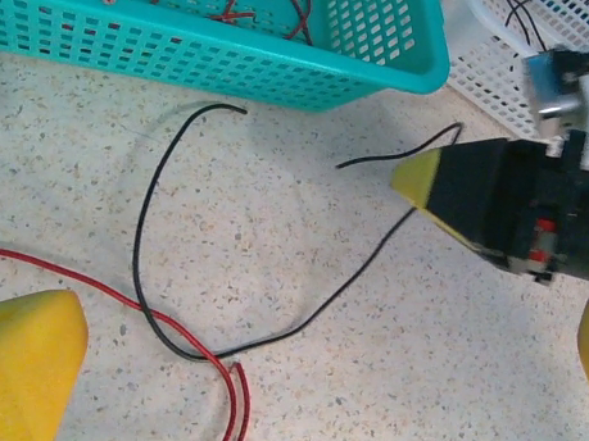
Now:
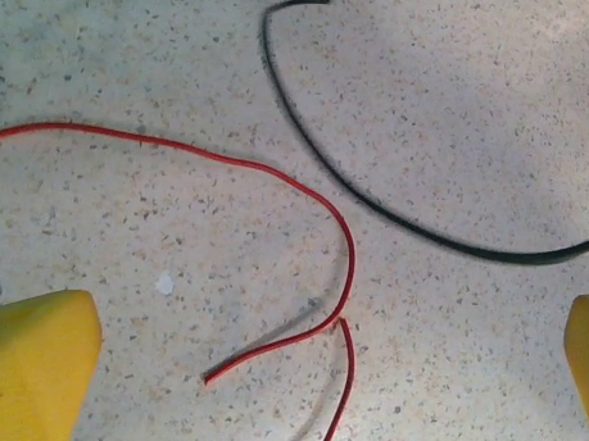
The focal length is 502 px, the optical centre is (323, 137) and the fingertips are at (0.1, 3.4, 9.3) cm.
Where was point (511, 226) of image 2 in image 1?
[512, 378]
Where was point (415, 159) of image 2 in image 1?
[434, 301]
